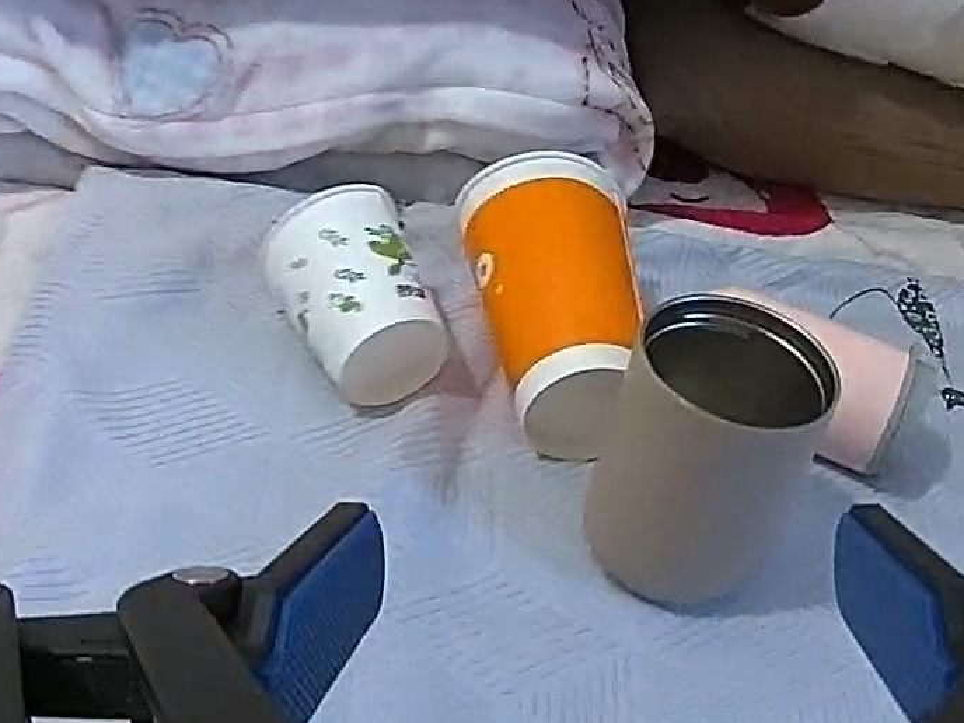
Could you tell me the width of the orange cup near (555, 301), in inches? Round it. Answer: 3 in
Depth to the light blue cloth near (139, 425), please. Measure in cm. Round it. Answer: 41 cm
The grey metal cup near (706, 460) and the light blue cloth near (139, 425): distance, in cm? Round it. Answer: 24 cm
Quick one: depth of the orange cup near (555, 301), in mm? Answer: 455 mm
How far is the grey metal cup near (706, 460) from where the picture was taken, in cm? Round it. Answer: 35 cm
